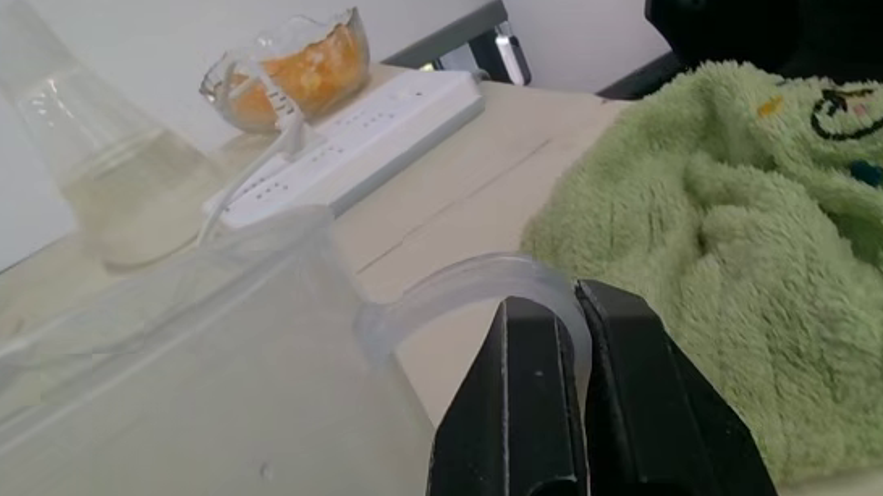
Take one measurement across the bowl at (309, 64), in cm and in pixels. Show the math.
Actual size ≈ 14.4 cm
Edge pixels: (219, 110), (366, 36)
Size in the image = √((366 - 219)² + (110 - 36)²) = 165 px
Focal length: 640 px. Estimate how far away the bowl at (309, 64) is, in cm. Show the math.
Distance from the camera = focal length · actual size / size in the image = 640 · 14.4 / 165 = 55.9 cm
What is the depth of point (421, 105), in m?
0.417
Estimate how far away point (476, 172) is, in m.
0.373
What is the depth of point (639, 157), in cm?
21.4
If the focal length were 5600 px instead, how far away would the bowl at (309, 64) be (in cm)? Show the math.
Distance from the camera = focal length · actual size / size in the image = 5600 · 14.4 / 165 = 488.7 cm
